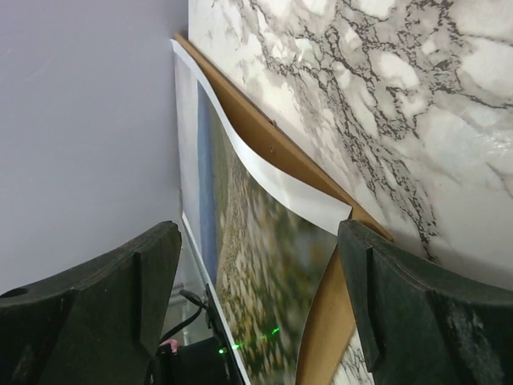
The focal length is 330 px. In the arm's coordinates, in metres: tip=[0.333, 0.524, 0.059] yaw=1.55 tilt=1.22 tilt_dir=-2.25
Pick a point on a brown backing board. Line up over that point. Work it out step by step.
Brown backing board: pixel (330, 326)
Where the gripper would land: (327, 215)
Gap right in the picture ≈ 0.002 m
Gap up in the picture ≈ -0.064 m
Picture right, in the arm's axes = (cos(yaw), sin(yaw)) = (cos(1.55), sin(1.55)) = (0.021, 1.000)
Picture up, in the arm's axes = (-sin(yaw), cos(yaw)) = (-1.000, 0.021)
Move = gap right × picture right + gap up × picture up = 0.002 × (0.021, 1.000) + (-0.064) × (-1.000, 0.021) = (0.064, 0.001) m
New position = tip + move = (0.333, 0.524) + (0.064, 0.001) = (0.397, 0.525) m
Distance to move = √(0.064² + 0.001²) = 0.064 m
Already lined up (within 0.02 m)? 0.064 ≥ 0.02, so no
